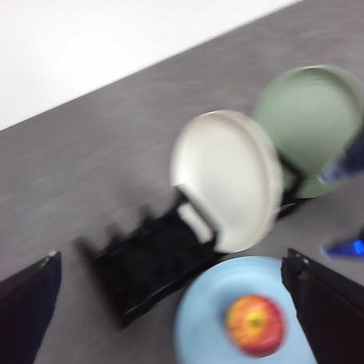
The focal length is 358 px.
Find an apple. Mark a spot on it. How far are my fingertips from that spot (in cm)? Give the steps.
Where the fingertips would meet: pixel (173, 262), depth ≈ 13.3 cm
Apple: pixel (256, 325), depth ≈ 43.0 cm
Forward = object depth - fingertip depth = 43.0 - 13.3 = 29.7 cm
Right of the fingertips ≈ 9.9 cm
Down from the fingertips ≈ 13.5 cm
Straight-line distance = √(forward² + right² + down²) = √(29.7² + 9.9² + 13.5²) = 34.1 cm
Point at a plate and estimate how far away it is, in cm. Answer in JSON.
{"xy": [203, 336], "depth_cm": 48.6}
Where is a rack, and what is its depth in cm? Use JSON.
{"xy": [152, 264], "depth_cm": 54.0}
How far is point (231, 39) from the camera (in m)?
0.940
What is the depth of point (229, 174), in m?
0.526
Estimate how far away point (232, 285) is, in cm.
51.8
